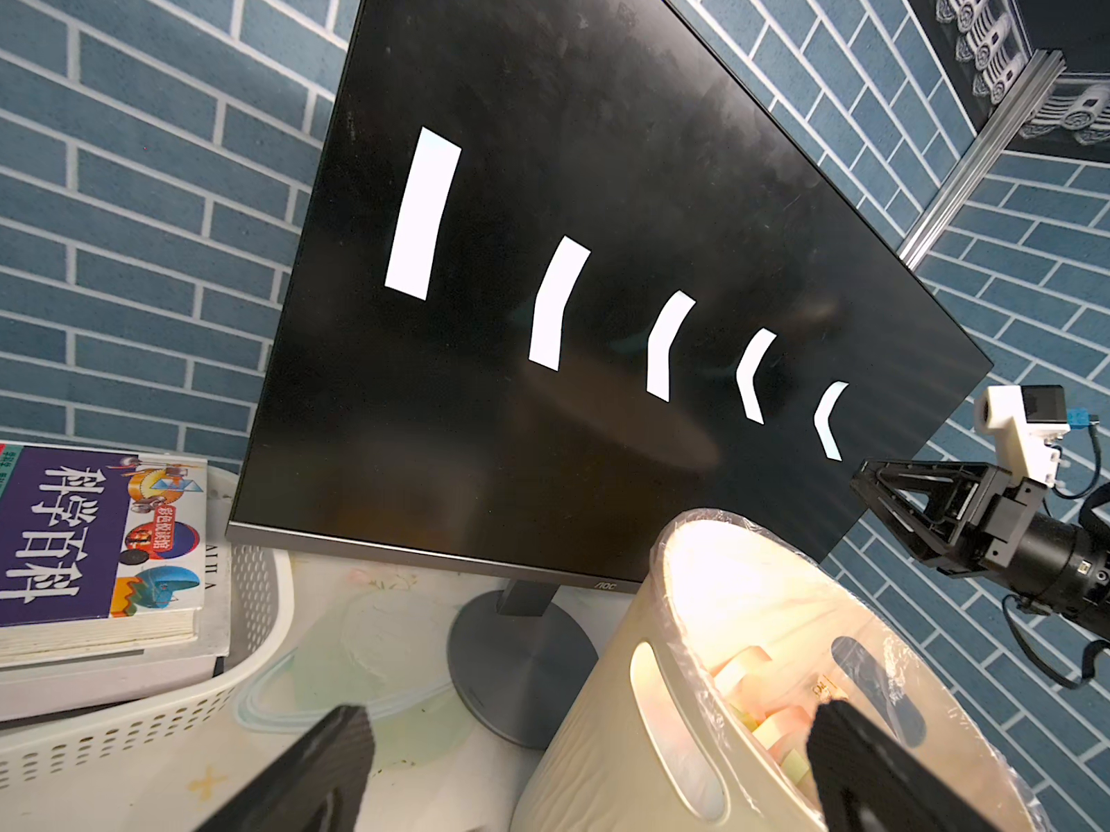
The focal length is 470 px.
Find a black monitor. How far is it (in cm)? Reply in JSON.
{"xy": [602, 327], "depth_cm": 31.4}
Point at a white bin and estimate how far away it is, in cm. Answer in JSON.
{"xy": [732, 593], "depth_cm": 41.6}
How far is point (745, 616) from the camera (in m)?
0.422
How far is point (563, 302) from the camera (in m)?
0.295
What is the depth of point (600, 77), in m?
0.235
